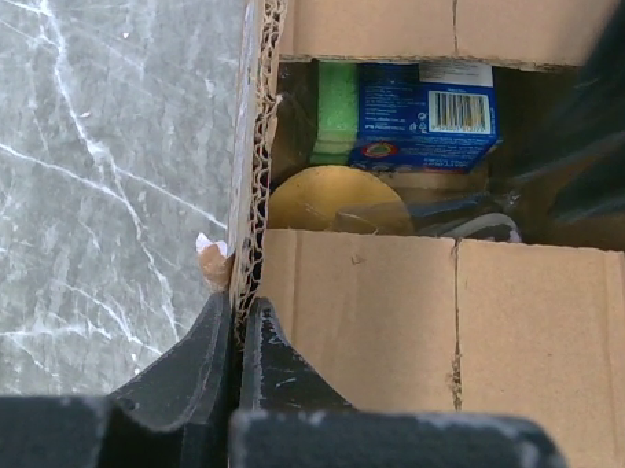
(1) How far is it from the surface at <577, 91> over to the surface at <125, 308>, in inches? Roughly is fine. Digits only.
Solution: 13
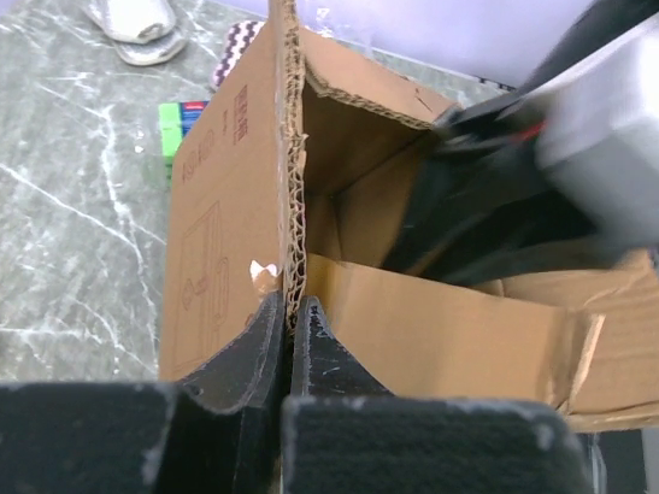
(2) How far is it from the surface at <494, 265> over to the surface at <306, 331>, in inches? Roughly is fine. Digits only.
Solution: 6
